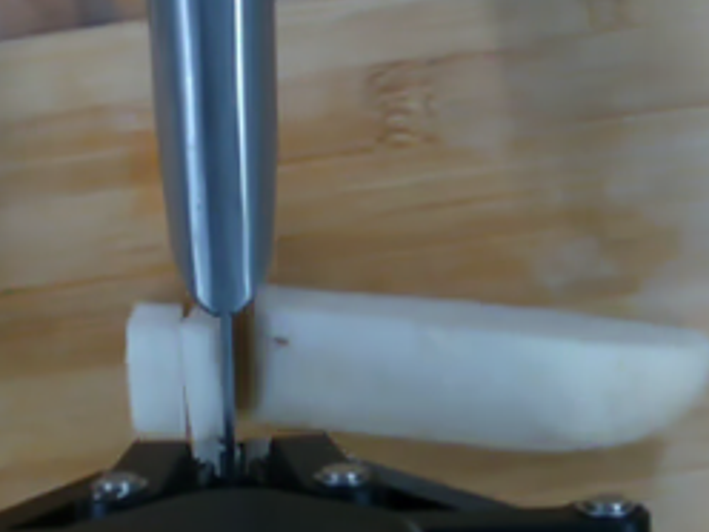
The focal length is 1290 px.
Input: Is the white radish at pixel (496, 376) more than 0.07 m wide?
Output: no
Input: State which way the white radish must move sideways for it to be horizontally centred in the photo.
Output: left
